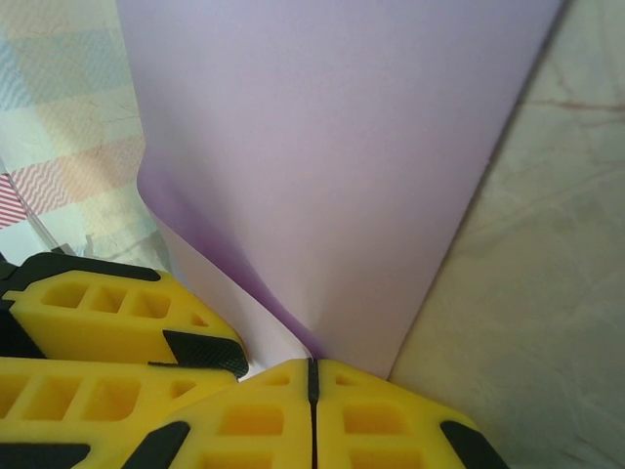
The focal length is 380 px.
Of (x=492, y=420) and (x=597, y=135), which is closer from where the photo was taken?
(x=597, y=135)

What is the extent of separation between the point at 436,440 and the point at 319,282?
36mm

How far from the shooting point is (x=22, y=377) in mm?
85

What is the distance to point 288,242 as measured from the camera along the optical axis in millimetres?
83

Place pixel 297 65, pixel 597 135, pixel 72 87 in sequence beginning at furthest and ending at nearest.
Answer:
1. pixel 72 87
2. pixel 297 65
3. pixel 597 135

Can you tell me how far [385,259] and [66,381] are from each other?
3.03 inches

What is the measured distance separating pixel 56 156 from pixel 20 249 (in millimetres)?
468

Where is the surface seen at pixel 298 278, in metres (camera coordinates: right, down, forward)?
(-0.002, 0.010, 0.086)

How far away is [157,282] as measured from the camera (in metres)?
0.122

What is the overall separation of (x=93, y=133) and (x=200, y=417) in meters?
0.138

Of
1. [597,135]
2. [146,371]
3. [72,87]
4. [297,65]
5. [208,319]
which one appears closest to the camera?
[597,135]

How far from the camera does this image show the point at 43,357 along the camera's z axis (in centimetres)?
10.9

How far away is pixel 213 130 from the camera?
0.279 feet

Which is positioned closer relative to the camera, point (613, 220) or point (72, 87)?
point (613, 220)

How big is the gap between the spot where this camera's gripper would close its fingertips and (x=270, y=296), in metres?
0.023

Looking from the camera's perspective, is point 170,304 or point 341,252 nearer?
point 341,252

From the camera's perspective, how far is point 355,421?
7.1 cm

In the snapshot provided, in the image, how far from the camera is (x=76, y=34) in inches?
4.85

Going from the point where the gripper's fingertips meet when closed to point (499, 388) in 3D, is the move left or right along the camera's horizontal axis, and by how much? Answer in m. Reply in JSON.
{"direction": "right", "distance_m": 0.029}

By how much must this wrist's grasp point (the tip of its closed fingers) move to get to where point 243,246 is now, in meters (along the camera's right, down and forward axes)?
(-0.018, -0.032, 0.004)

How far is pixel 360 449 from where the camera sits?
5.6cm

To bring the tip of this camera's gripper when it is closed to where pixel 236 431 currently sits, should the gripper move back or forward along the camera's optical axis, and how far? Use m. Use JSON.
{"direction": "back", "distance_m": 0.022}

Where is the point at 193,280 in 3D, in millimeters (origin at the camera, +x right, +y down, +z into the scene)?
(-36, 14, 121)

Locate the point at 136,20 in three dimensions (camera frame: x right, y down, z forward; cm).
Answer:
(-4.1, -5.1, 9.0)

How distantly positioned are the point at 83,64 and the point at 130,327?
0.092m

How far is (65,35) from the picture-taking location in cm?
13.0

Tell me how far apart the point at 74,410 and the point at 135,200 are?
0.095 meters
